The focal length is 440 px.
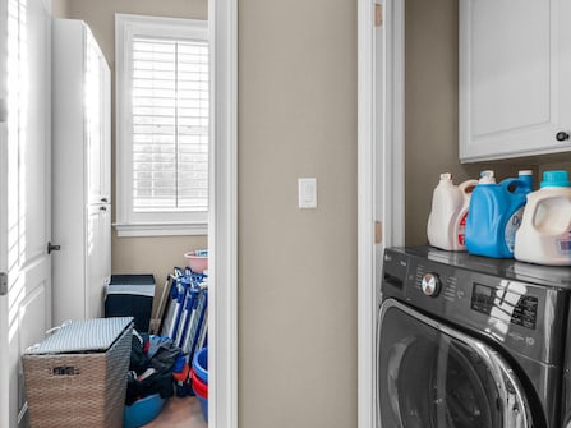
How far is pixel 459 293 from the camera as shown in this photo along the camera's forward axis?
1.22m

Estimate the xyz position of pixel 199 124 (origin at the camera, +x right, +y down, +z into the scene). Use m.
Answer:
(-0.71, -0.74, 3.60)

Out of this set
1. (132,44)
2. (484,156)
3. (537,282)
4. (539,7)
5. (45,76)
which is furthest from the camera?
(132,44)

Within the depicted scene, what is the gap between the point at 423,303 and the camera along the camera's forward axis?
4.44 feet

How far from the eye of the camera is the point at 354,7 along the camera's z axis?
1728mm

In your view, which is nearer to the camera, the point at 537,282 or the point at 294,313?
the point at 537,282

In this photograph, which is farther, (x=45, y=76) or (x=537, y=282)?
(x=45, y=76)

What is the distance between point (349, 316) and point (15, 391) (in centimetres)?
134

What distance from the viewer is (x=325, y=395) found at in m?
1.73

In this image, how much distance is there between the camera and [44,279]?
6.73 feet

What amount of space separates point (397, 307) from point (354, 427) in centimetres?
64

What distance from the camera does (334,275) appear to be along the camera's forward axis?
68.3 inches

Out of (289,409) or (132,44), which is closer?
(289,409)

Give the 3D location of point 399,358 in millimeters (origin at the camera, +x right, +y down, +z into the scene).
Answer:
(363, 465, 1450)

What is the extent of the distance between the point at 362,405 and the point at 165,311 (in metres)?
2.09

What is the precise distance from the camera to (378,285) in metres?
1.69

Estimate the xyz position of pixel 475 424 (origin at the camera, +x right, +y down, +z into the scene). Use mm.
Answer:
(478, 533, 1152)

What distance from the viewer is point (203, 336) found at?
272cm

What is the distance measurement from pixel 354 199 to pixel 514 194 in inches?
21.3

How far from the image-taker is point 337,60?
172 cm

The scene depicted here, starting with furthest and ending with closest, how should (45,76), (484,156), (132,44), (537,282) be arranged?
(132,44), (45,76), (484,156), (537,282)

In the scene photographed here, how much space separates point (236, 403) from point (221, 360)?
0.17 meters

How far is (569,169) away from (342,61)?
1.01 meters
